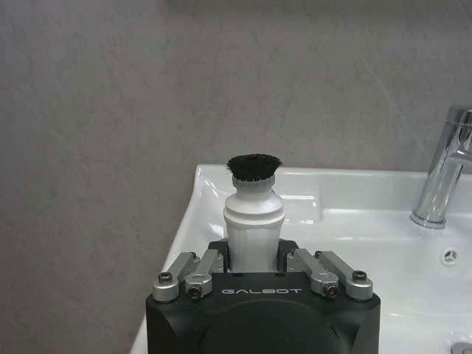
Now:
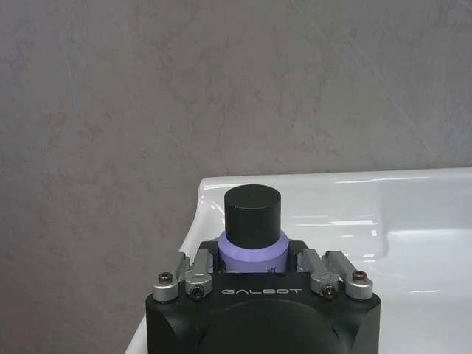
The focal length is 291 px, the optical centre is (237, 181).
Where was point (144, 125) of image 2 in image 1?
[158, 121]
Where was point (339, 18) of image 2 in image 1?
[300, 67]
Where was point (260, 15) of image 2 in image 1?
[251, 58]
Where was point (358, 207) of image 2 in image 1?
[305, 190]
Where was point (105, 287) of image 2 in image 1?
[99, 254]
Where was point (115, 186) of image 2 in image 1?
[125, 166]
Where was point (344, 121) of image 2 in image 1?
[299, 133]
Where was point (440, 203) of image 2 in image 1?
[355, 191]
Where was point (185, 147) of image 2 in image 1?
[187, 141]
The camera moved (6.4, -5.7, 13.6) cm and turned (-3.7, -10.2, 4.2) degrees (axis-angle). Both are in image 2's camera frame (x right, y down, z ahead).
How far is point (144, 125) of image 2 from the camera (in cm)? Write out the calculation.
Match in image 1: (158, 121)
Lens distortion: small
With the camera's turn undone = (158, 121) rotated by (3.7, 10.2, -4.2) degrees = (206, 107)
Disparity in x = 206 − 144 = 62 px
Pixels from centre = 206 − 237 = -31 px
Depth = (focal length × move right − pixels from centre × move ahead) / disparity = (291 × 6.4 − (-31) × 13.6) / 62 = (1862.4 − (-421.6)) / 62 = 2284 / 62 = 36.8 cm
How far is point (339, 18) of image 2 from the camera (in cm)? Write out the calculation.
Match in image 1: (300, 67)
Lens distortion: small
With the camera's turn undone = (300, 67) rotated by (3.7, 10.2, -4.2) degrees = (350, 31)
Disparity in y = 31 − 18 = 13 px
Pixels from centre = 31 − 181 = -150 px
Depth = (focal length × move down − pixels from centre × move ahead) / disparity = (291 × (-5.7) − (-150) × 13.6) / 13 = (-1658.7 − (-2040)) / 13 = 381.3 / 13 = 29.3 cm
